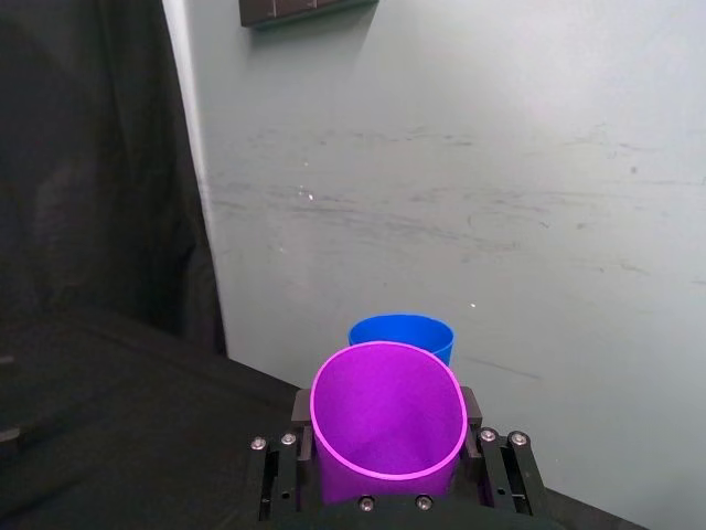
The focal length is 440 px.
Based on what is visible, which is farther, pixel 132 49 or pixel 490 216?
pixel 132 49

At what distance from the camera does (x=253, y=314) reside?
1.007m

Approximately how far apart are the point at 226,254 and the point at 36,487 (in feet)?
2.194

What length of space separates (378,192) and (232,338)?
0.585m

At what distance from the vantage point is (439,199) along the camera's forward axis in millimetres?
653

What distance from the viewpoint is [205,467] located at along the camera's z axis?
1.318 ft

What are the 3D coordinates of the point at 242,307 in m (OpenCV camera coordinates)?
(-0.260, 0.098, 1.027)

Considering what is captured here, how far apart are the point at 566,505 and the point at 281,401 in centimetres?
30.1

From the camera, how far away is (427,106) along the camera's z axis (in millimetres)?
629

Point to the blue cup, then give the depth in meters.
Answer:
(402, 332), 0.293 meters

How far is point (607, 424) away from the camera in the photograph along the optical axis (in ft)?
1.934

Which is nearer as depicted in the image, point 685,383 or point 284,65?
point 685,383

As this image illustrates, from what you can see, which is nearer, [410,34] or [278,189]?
[410,34]

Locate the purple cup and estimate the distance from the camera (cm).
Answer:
(386, 413), 17.3 cm

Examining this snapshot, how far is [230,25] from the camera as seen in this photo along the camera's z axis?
820mm

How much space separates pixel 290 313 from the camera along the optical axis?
927 mm

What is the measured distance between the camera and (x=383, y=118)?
676 mm

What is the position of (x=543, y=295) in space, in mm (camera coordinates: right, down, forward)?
(263, 41, 597)

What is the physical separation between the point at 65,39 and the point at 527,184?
2.440 feet
